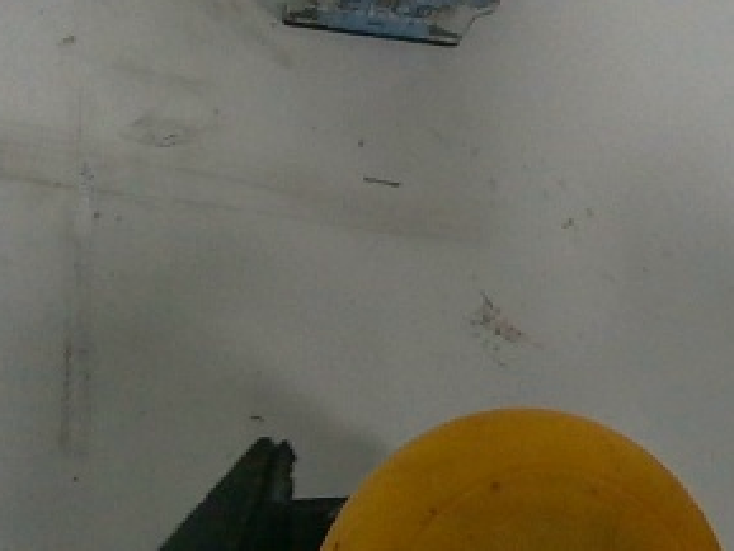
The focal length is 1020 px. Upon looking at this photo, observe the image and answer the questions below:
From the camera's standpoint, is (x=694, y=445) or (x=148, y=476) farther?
(x=694, y=445)

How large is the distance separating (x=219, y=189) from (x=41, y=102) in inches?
1.19

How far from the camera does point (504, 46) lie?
184 mm

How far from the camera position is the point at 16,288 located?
15.1 centimetres

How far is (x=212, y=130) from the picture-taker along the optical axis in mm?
165

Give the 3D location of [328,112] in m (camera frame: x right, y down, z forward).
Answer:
(-0.006, -0.028, 0.171)

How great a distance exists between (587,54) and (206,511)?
0.426ft

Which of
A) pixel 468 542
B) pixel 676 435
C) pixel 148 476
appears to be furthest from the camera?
pixel 676 435

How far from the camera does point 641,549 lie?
0.265 feet

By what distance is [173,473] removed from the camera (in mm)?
149

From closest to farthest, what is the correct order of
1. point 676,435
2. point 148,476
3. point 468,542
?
point 468,542, point 148,476, point 676,435

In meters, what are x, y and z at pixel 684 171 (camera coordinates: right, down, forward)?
(0.060, -0.020, 0.186)

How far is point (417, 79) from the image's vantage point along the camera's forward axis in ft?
0.58

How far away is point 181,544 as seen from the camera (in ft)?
0.28

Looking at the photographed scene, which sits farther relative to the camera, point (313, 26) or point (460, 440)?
point (313, 26)

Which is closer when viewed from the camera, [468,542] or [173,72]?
[468,542]

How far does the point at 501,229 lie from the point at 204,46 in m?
0.06

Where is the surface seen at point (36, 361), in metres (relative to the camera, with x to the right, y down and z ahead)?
(-0.047, 0.012, 0.149)

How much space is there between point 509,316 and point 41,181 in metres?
0.08

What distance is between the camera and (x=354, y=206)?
16.8cm

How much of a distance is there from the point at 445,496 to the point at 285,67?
0.354 feet

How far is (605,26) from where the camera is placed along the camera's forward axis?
0.627ft
